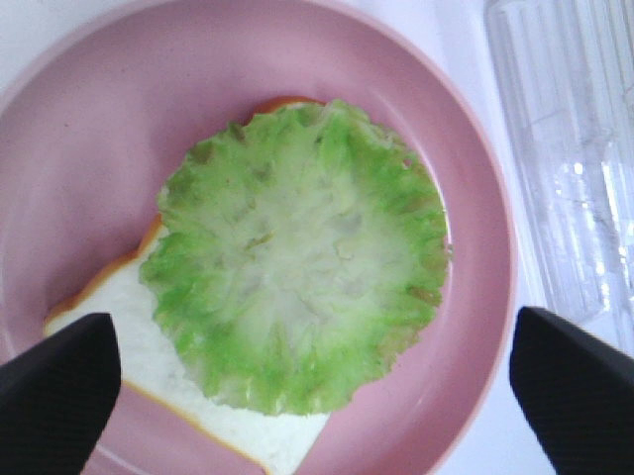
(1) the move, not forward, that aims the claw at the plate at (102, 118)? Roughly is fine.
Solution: Move the gripper 0.07 meters left and 0.04 meters up.
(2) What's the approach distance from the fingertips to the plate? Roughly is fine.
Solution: Roughly 0.07 meters ahead of the tips.
